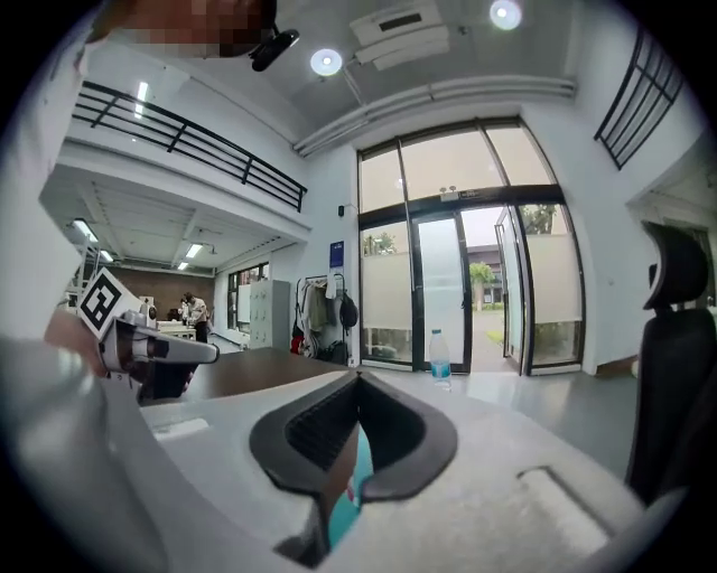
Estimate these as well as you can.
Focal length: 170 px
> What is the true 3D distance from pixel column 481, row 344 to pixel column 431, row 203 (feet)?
7.5
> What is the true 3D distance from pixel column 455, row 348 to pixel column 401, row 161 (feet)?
10.7
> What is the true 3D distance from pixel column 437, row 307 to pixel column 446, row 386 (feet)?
6.6
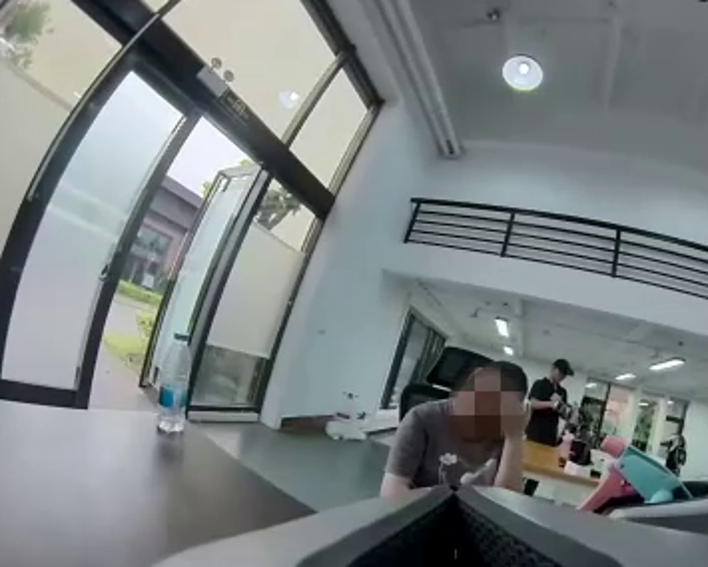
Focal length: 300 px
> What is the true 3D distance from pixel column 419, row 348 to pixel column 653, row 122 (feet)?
19.0
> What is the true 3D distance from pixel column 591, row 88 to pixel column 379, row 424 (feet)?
19.0
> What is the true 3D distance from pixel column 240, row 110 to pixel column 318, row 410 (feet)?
10.6
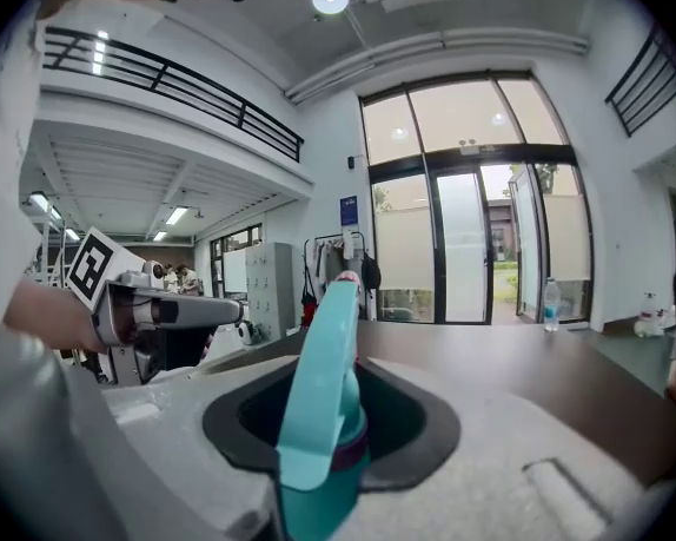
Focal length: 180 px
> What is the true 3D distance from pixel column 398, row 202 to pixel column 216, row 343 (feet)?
13.4
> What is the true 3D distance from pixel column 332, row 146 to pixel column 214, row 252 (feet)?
15.7
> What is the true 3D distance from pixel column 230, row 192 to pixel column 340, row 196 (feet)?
6.7
